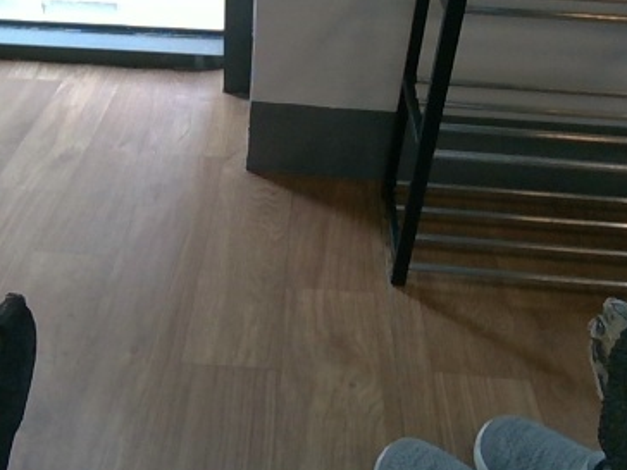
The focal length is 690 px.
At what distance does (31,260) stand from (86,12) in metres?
0.778

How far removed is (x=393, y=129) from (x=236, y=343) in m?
0.376

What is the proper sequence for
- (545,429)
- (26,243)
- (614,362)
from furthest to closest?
(26,243), (545,429), (614,362)

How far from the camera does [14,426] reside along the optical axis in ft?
0.299

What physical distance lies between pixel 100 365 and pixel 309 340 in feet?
0.721

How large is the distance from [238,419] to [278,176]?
0.418 m

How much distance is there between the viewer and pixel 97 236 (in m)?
0.859

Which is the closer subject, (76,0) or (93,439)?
(93,439)

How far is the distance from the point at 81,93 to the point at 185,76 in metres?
0.193

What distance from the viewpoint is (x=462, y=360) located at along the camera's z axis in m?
0.749

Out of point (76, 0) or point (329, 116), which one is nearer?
point (329, 116)

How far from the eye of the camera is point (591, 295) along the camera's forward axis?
33.07 inches

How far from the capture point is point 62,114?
1114 mm

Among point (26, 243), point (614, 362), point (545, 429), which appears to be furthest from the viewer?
point (26, 243)

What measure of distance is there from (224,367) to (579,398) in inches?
13.93

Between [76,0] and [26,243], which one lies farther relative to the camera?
[76,0]

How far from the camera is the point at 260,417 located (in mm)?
673

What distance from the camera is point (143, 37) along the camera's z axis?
134.5 centimetres

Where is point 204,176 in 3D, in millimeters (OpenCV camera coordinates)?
(-159, -85, 984)

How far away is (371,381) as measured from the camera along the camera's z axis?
717mm

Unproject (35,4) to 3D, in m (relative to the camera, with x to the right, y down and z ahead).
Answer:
(-0.592, -0.490, 1.379)

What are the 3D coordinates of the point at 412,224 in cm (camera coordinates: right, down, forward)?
(10.9, -1.3, 78.6)

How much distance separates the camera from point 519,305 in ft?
2.687
